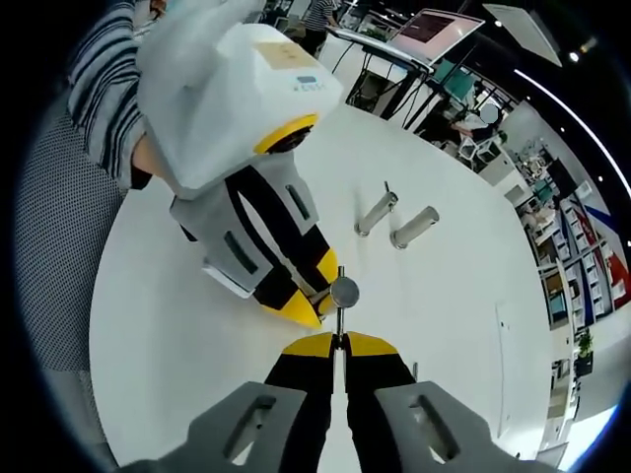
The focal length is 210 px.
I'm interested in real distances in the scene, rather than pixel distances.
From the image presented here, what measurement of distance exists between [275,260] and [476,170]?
3817mm

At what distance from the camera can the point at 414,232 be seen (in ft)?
0.718

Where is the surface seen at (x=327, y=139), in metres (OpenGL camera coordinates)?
(0.000, 0.158, -0.297)

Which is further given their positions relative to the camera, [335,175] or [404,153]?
[404,153]

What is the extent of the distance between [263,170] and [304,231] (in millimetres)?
48

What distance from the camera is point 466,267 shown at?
288 millimetres

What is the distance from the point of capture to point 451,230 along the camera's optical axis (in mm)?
315

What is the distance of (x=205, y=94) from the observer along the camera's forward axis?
1.60 inches

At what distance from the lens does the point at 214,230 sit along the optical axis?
0.303 ft

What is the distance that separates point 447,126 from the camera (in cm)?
173.4

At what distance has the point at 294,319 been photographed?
0.416 ft

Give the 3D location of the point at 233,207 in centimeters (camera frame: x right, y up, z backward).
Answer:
(-4.9, 1.7, -9.9)

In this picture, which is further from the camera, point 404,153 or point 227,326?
point 404,153

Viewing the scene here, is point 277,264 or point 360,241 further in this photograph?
point 360,241

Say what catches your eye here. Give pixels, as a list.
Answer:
- cotter pin (340, 319)

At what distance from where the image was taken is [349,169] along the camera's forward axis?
0.279 metres

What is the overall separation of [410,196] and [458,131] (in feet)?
7.305

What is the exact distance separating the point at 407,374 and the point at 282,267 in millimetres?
90
